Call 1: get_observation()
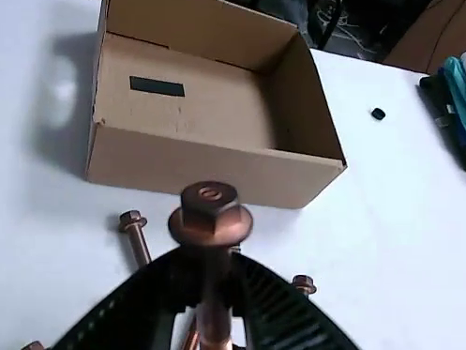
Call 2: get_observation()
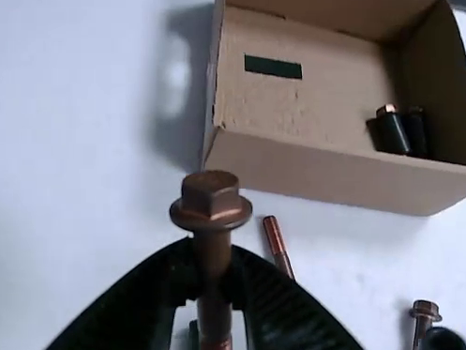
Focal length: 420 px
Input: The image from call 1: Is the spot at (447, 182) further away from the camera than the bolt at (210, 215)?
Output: Yes
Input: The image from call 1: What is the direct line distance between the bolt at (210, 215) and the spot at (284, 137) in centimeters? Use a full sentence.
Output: The estimated distance from the spot at (284, 137) to the bolt at (210, 215) is 31.8cm.
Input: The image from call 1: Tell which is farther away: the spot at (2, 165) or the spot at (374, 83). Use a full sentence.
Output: Depth comparison of the spot at (2, 165) and the spot at (374, 83): the farther is the spot at (374, 83).
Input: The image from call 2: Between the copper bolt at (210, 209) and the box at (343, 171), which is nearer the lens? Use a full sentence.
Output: Of the box at (343, 171) and the copper bolt at (210, 209), nearest the camera position is the copper bolt.
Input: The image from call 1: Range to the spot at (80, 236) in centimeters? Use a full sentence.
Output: The spot at (80, 236) has a depth from the camera of 27.7cm.
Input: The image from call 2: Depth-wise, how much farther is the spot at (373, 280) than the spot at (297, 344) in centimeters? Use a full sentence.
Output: The depth of the spot at (373, 280) minus the depth of the spot at (297, 344) comes out to 20.2cm.
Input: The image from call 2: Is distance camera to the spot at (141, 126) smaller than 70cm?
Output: Yes
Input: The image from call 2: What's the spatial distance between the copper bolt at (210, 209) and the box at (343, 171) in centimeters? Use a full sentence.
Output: The distance from the copper bolt at (210, 209) to the box at (343, 171) is 18.3cm.
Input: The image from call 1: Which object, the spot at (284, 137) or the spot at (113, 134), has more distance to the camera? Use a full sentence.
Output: In terms of distance to the camera, between the spot at (284, 137) and the spot at (113, 134) the larger belongs to the spot at (284, 137).
